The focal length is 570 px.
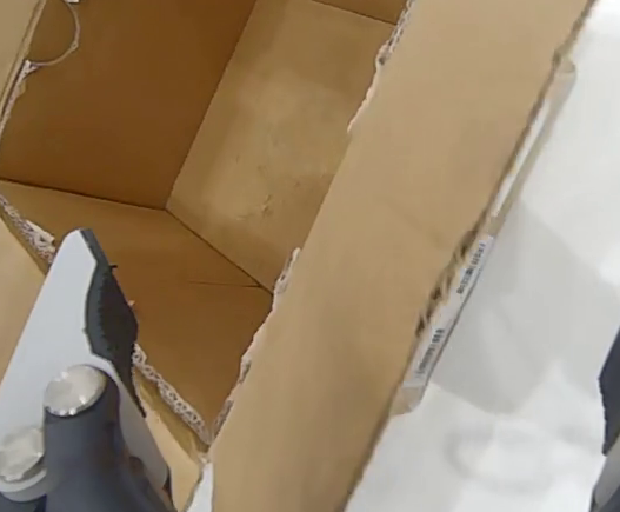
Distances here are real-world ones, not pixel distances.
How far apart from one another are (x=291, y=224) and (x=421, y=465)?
7.32 inches

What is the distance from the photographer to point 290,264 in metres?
0.231

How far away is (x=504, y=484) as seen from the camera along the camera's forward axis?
0.321 metres

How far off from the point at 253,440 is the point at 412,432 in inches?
6.97

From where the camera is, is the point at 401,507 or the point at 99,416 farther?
the point at 401,507

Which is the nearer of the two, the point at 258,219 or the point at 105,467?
the point at 105,467

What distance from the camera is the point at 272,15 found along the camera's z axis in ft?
1.540

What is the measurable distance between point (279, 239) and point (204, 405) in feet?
0.593

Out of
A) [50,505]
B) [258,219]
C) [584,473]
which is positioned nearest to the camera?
[50,505]

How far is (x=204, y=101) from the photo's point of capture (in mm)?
502

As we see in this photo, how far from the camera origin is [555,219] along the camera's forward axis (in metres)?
0.312

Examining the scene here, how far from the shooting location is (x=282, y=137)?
447 mm

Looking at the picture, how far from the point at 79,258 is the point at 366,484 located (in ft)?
1.023

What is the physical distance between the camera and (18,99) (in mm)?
412

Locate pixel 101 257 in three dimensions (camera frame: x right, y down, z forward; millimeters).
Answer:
(-39, 1, 114)

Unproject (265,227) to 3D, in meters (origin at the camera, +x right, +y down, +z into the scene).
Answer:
(-0.037, -0.017, 0.449)

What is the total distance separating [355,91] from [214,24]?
15.1cm

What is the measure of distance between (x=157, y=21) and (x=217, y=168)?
0.126 m

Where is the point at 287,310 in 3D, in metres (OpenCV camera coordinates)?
(-0.009, 0.022, 0.220)

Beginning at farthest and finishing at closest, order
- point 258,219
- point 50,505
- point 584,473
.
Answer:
point 258,219
point 584,473
point 50,505

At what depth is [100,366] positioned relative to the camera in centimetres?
9.4

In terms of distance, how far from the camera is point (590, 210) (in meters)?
0.299
